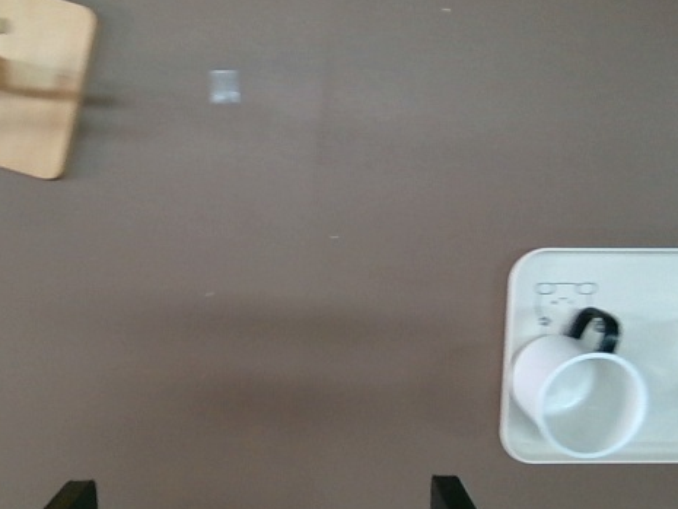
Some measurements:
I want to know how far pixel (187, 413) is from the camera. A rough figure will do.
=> Its depth is about 55 centimetres.
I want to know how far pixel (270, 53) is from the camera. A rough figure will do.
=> Its depth is about 53 centimetres.
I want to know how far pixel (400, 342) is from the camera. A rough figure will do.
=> Its depth is about 56 centimetres.
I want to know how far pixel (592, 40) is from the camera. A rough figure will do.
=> Its depth is about 54 centimetres.
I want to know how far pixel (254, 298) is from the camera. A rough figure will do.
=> Its depth is about 55 centimetres.
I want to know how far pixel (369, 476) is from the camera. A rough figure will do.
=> Its depth is about 57 centimetres.
